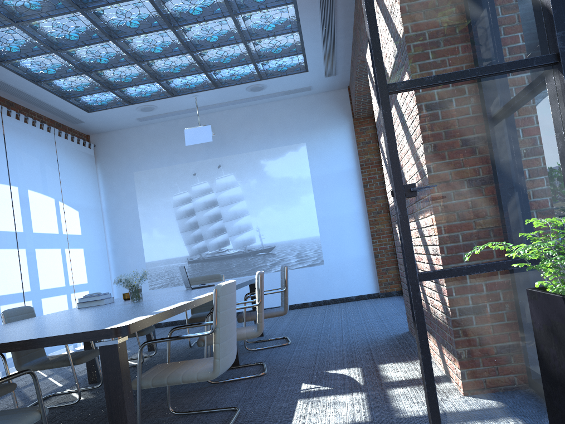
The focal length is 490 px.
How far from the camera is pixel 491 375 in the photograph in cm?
206

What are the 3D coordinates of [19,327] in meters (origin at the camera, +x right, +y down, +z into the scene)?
(-1.82, 0.81, 3.40)

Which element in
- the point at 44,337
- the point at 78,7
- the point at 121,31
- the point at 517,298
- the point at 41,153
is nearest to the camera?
the point at 517,298

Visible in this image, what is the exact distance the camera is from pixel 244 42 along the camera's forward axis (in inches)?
270

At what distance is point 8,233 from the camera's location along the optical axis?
22.5 ft

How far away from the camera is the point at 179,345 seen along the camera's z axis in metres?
6.93

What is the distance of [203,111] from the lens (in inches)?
376

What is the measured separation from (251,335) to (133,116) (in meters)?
6.19

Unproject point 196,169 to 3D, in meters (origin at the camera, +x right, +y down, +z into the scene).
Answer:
(-1.67, -0.84, 9.69)

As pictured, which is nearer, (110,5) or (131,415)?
(131,415)

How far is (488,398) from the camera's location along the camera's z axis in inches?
81.0

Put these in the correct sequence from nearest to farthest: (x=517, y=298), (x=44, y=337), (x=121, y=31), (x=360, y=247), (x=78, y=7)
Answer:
1. (x=517, y=298)
2. (x=44, y=337)
3. (x=78, y=7)
4. (x=121, y=31)
5. (x=360, y=247)

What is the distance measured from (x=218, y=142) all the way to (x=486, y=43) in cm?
783

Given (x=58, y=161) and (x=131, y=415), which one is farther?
(x=58, y=161)

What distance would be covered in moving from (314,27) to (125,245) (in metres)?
5.62

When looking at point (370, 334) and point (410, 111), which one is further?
point (370, 334)

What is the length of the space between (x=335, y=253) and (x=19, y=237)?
17.3ft

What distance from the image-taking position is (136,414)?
373 centimetres

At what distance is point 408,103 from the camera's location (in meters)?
2.19

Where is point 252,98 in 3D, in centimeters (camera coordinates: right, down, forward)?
(-55, -209, 923)

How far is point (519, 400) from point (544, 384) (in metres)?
1.15

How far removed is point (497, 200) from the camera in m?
2.11

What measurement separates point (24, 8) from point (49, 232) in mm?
3703
